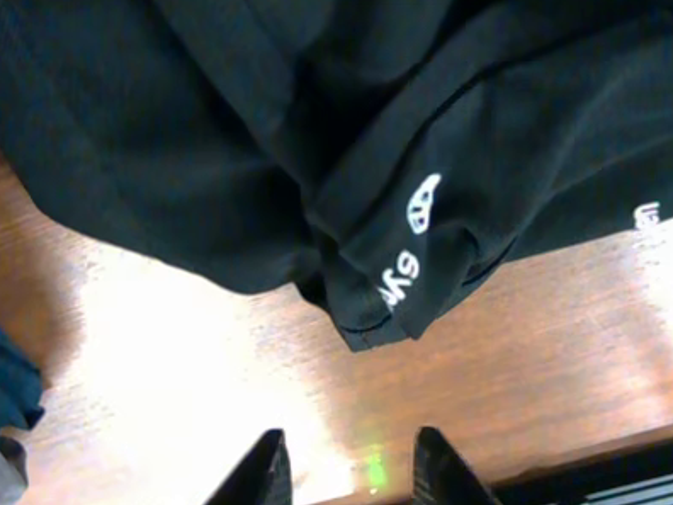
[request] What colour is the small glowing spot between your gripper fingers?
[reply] Bright green.
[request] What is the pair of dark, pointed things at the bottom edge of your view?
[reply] They are the tips of my gripper's fingers.
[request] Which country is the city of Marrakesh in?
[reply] Marrakesh is in Morocco.
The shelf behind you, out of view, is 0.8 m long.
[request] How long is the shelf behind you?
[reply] 0.8 m.
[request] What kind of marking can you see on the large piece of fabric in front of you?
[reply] It has white printed lettering or logo marks on it.
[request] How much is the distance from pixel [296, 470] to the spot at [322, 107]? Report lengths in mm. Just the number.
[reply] 264
